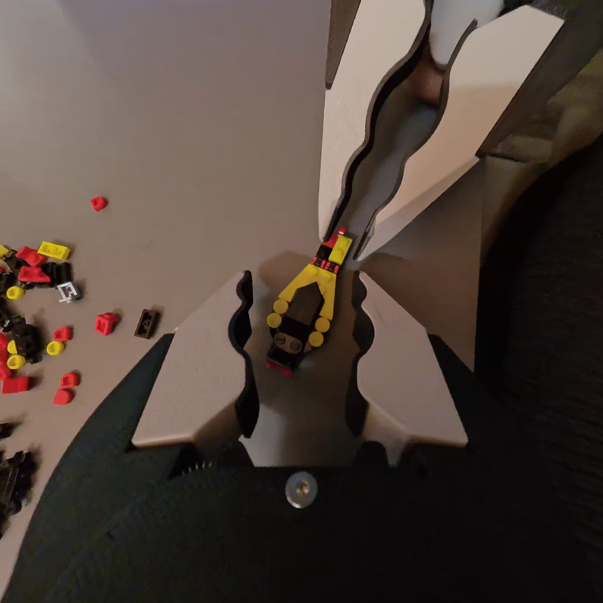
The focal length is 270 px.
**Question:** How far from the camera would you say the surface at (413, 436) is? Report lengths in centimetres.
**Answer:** 6.2 centimetres, roughly.

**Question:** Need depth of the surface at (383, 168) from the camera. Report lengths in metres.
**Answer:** About 0.176 metres.

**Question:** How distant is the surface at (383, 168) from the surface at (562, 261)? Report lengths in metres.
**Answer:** It comes to 0.109 metres.

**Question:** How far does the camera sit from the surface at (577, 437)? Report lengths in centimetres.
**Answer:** Around 10.5 centimetres.

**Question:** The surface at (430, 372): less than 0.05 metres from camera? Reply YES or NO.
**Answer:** NO

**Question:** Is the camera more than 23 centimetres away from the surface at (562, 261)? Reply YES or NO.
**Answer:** NO

